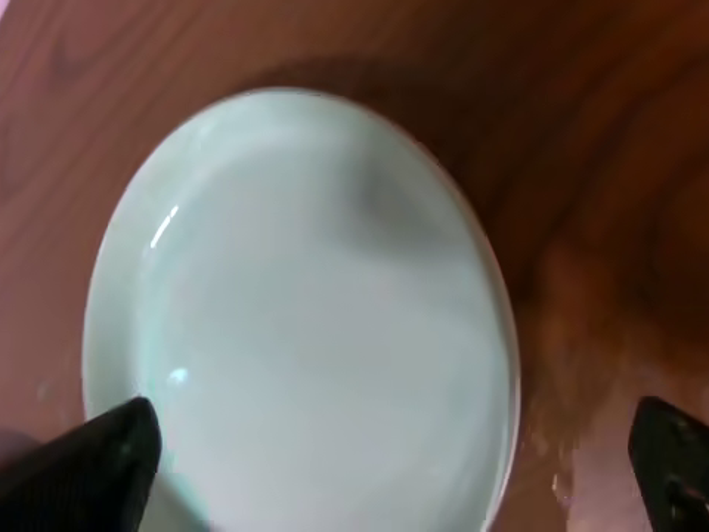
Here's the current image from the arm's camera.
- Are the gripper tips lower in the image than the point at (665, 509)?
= no
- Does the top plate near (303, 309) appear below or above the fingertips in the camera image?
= above
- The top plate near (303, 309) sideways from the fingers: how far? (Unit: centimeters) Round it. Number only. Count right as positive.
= -3
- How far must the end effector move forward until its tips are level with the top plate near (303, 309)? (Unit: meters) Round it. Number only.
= 0.08
